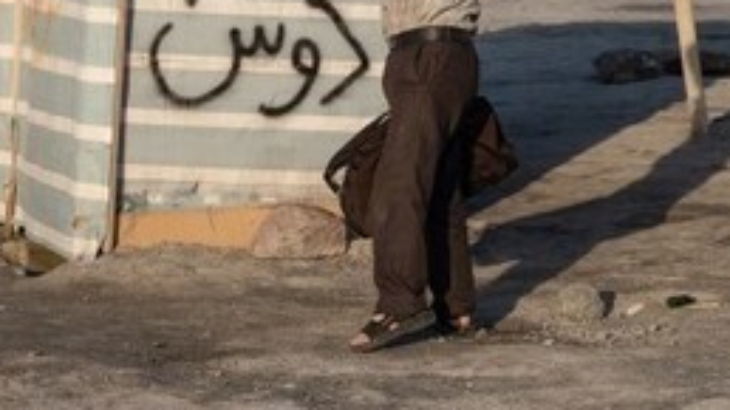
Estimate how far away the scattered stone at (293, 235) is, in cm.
1093.0
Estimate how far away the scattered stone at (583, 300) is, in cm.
967.2
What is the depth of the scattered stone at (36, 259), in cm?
1129.3
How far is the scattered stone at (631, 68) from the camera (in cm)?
1544.5
